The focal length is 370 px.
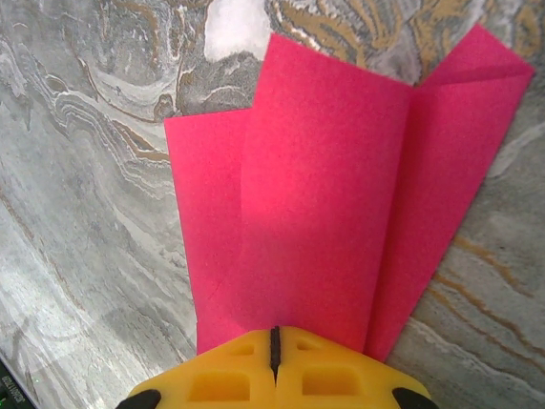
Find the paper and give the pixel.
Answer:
(328,189)

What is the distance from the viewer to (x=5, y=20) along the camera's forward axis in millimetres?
150

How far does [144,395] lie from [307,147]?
53 millimetres

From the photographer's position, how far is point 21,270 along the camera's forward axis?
0.782 feet

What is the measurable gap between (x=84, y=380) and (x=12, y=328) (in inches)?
5.39

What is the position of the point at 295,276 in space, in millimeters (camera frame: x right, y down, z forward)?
(5, 16, 82)

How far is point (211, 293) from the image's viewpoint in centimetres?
10.7

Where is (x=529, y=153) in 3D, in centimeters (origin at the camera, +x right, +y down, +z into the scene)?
(3.6, -0.7, 5.2)

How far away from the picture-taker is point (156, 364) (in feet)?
0.483

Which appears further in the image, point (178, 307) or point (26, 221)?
point (26, 221)

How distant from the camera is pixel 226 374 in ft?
0.233

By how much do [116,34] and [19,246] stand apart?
0.179 meters

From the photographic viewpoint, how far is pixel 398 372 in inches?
2.69

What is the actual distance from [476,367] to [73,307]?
7.54 inches

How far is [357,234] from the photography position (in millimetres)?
70

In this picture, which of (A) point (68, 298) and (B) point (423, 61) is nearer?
(B) point (423, 61)

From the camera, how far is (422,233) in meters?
0.063

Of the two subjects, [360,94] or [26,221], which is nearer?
[360,94]
